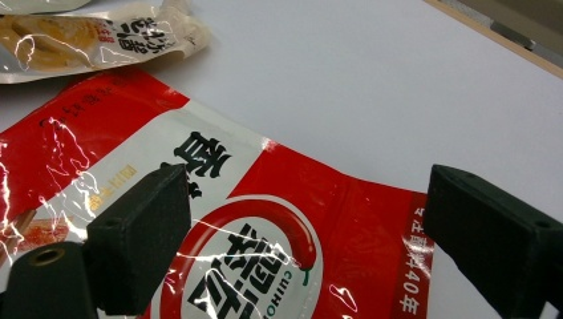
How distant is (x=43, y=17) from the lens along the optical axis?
17.6 cm

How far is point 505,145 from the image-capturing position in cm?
22.7

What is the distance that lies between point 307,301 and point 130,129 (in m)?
0.12

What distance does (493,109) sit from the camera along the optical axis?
0.831 feet

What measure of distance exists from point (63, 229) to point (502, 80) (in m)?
0.37

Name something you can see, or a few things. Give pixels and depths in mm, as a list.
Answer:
- red packet (266, 225): 143 mm

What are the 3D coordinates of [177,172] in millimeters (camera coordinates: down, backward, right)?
(4, -89, -32)

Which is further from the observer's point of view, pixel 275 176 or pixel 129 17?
pixel 129 17

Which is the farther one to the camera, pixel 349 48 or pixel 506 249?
pixel 349 48

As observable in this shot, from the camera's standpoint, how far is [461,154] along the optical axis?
211 millimetres

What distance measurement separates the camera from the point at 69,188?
12.4 cm

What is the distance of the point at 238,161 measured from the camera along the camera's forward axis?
0.16 metres

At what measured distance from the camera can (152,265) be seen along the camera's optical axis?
7.1 cm

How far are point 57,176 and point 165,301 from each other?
0.233 feet

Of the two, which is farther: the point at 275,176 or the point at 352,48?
the point at 352,48

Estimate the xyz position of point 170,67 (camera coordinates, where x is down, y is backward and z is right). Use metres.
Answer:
(-0.066, -0.205, -0.078)

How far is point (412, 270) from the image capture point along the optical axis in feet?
0.43

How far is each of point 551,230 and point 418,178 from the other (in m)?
0.13
